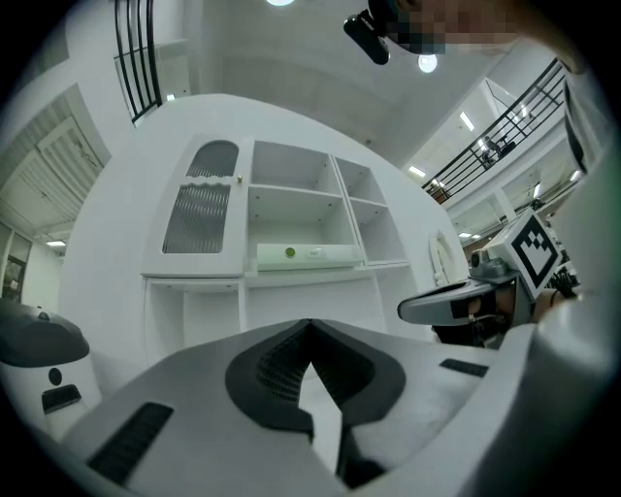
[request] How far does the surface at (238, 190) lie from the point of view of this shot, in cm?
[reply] About 44.2 centimeters from the camera.
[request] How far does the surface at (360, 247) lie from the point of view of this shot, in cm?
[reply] About 53.9 centimeters from the camera.
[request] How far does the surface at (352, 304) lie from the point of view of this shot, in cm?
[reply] About 70.3 centimeters from the camera.
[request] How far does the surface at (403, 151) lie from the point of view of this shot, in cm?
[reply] About 432.7 centimeters from the camera.
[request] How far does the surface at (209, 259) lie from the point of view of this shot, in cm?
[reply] About 34.1 centimeters from the camera.
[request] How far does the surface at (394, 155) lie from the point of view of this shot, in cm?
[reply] About 460.5 centimeters from the camera.
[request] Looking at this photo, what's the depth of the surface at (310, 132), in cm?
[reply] Somewhere near 126.2 centimeters.
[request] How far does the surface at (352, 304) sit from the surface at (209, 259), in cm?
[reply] Looks like 65.6 centimeters.
